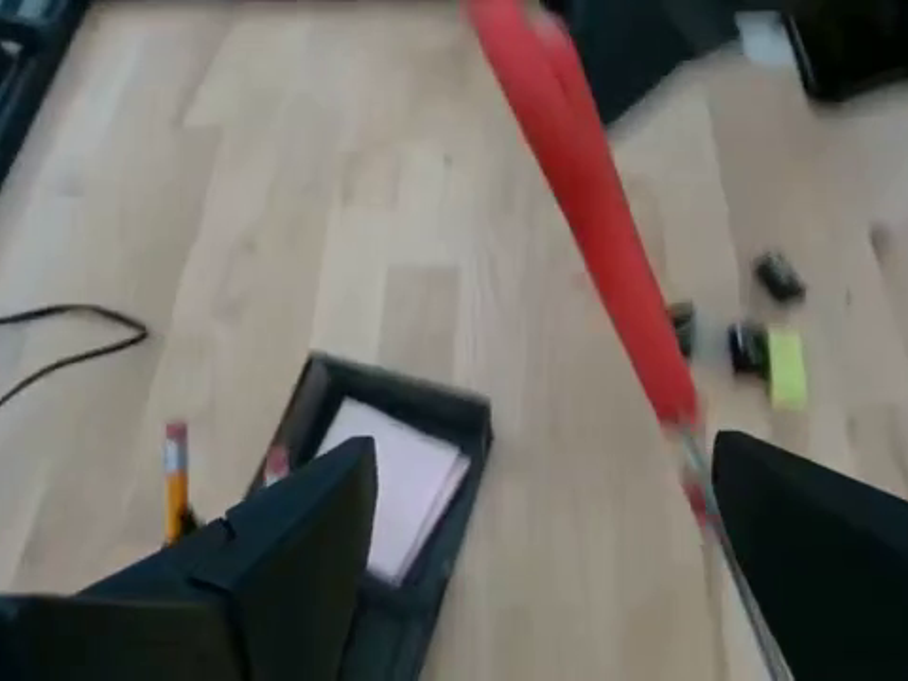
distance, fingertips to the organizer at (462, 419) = 0.23 m.
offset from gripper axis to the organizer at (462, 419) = 0.02 m left, then 0.10 m down.
